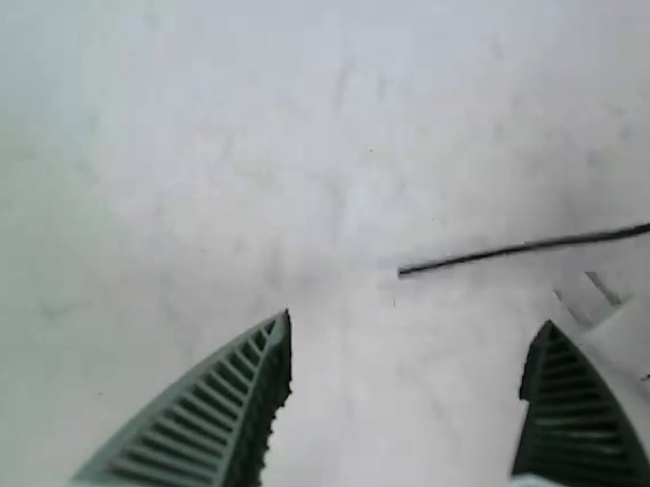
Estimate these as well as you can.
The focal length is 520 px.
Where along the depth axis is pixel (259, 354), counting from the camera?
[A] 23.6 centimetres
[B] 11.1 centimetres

B

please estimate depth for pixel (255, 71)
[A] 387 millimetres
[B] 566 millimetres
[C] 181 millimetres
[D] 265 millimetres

C

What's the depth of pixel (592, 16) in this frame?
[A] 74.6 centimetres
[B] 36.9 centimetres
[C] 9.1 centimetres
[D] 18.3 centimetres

D

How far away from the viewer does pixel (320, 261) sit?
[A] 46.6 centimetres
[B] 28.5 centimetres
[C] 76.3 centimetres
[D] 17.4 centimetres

D

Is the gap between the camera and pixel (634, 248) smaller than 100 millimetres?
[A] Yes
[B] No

B

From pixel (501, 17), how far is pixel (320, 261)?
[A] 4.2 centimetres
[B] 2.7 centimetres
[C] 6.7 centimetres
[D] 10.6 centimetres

D

